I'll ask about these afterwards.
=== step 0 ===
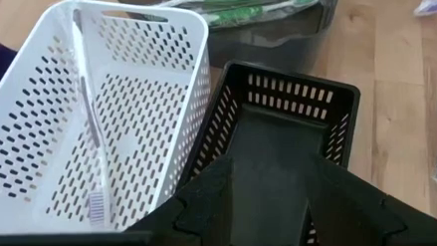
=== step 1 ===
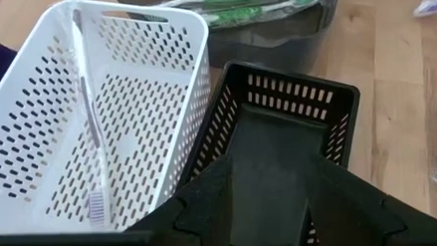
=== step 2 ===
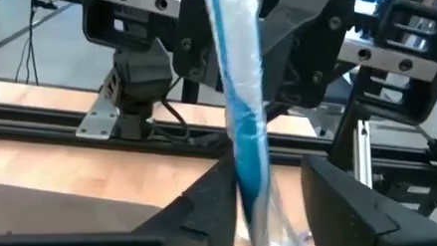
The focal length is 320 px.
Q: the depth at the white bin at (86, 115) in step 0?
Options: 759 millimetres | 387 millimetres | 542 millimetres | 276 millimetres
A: 276 millimetres
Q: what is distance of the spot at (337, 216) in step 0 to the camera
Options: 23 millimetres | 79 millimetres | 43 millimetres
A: 79 millimetres
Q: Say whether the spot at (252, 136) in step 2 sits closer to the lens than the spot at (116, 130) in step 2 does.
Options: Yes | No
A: Yes
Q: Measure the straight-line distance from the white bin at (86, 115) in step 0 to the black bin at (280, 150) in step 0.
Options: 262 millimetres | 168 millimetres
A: 168 millimetres
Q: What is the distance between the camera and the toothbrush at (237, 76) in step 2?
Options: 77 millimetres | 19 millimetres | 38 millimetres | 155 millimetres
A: 77 millimetres
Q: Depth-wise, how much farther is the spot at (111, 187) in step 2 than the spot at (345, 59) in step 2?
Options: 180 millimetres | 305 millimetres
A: 305 millimetres
